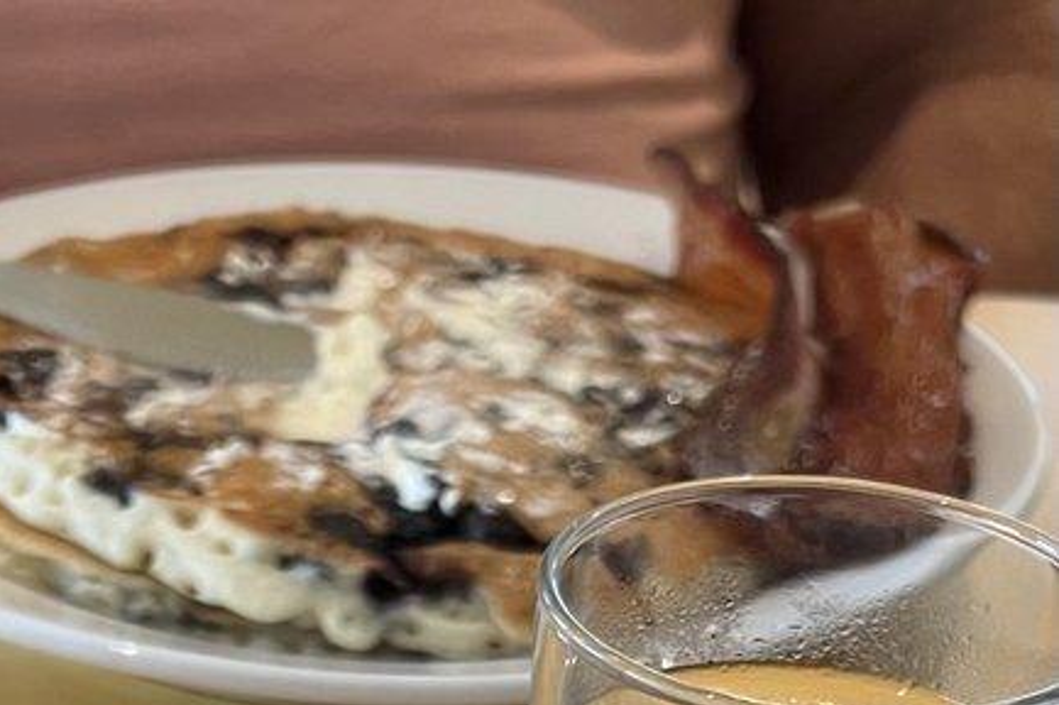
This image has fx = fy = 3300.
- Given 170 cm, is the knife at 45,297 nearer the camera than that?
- yep
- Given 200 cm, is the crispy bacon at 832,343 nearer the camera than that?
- yep
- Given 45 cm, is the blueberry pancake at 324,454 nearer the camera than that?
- nope
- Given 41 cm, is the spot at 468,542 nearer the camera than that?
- nope
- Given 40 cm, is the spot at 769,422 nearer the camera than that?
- nope
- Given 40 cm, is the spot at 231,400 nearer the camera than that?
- nope
